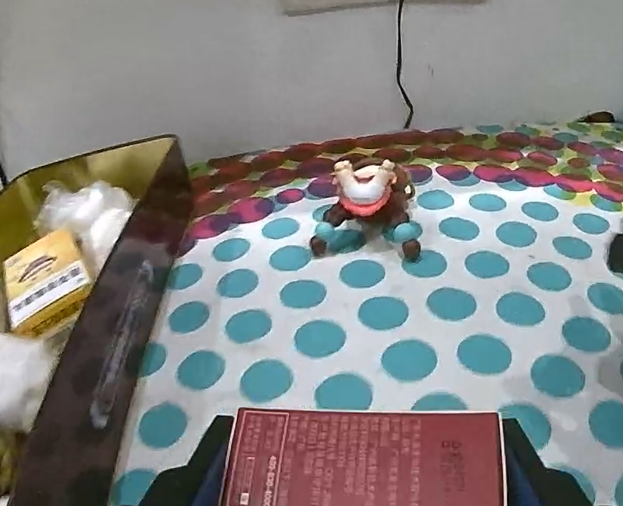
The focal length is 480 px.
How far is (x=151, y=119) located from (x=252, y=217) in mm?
161

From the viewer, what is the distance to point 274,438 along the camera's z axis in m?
0.100

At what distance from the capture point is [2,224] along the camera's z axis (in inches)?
12.49

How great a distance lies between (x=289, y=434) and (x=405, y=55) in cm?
35.4

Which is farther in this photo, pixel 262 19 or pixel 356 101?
pixel 356 101

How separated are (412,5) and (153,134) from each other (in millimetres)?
249

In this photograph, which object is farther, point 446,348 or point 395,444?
point 446,348

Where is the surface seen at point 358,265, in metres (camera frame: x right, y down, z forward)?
(0.026, 0.007, 0.265)

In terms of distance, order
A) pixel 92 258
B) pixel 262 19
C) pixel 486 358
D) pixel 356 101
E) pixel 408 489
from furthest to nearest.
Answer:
pixel 356 101
pixel 262 19
pixel 92 258
pixel 486 358
pixel 408 489

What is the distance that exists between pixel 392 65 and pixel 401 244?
0.188 meters

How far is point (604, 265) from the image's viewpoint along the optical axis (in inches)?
9.18

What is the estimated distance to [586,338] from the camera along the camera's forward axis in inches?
7.66

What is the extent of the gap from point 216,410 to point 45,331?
0.345 feet

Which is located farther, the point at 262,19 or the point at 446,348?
the point at 262,19

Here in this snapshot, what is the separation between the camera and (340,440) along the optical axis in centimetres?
9.7

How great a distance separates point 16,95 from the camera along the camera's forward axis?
0.374m

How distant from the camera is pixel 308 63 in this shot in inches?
14.89

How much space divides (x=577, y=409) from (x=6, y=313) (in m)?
0.323

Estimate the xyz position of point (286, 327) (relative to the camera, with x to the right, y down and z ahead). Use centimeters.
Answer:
(-1.3, 3.7, 23.4)

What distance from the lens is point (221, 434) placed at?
0.335 ft

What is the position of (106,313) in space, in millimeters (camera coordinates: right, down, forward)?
(-92, 25, 198)

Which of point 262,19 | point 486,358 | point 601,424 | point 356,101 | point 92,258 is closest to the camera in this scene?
point 601,424

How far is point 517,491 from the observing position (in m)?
0.079
